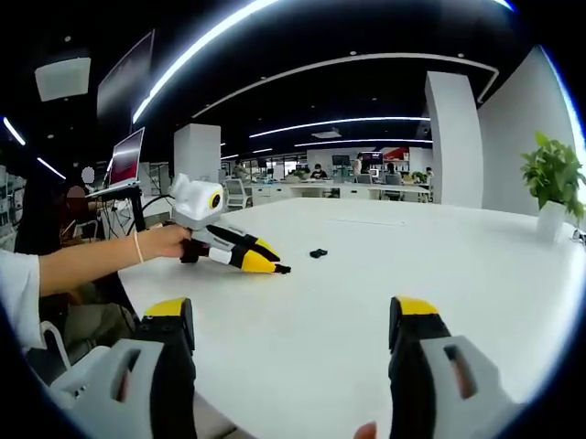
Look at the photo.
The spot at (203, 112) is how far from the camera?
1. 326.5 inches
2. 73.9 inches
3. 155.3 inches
3
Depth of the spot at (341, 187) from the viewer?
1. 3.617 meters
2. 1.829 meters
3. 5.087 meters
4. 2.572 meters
4
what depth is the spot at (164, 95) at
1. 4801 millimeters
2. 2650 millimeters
2
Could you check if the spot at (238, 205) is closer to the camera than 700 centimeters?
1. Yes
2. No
1
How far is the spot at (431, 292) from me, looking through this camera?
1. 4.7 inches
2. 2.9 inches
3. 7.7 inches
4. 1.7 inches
3
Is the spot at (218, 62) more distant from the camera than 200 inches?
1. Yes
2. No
2
